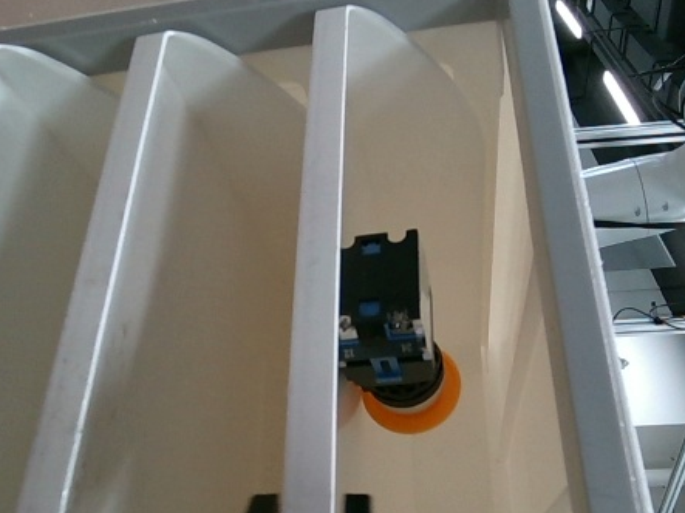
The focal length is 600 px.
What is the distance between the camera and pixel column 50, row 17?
about 42.5 cm
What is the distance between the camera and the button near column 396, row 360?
about 17.8 cm
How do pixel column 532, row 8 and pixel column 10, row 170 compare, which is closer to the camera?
pixel column 532, row 8
